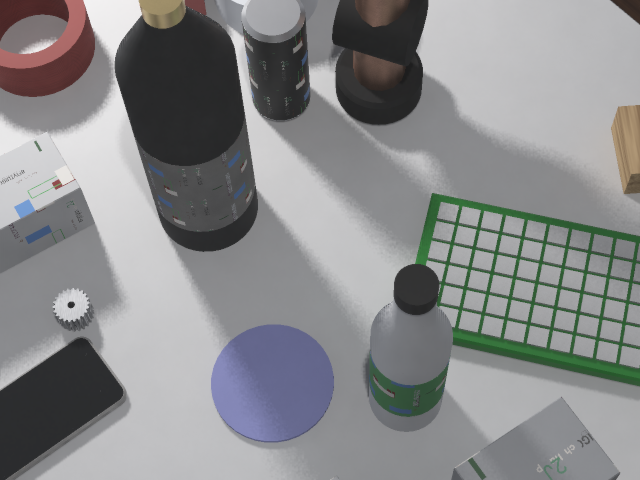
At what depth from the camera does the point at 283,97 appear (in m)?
1.158

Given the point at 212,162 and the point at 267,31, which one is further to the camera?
the point at 267,31

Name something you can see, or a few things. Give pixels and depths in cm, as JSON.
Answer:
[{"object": "bottle", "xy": [409, 352], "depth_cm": 93.0}]

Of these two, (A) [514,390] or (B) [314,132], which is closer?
(A) [514,390]

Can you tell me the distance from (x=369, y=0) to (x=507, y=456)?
38.6 centimetres

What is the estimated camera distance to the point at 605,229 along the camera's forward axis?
3.706ft

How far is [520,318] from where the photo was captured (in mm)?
1093

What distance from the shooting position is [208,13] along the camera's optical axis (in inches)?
49.27

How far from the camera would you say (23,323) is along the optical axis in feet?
3.677

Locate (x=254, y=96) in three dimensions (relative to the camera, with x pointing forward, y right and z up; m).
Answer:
(1.180, -0.058, 0.128)

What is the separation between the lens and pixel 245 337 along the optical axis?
110.6cm

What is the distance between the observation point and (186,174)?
3.337ft

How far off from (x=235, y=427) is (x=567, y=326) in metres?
0.284

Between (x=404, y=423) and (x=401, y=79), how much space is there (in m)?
0.312

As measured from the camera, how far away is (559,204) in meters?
1.156

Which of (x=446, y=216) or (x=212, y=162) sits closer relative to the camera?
(x=212, y=162)

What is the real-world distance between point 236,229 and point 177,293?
0.074m

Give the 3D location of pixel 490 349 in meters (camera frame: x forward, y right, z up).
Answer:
(1.089, 0.140, -0.090)
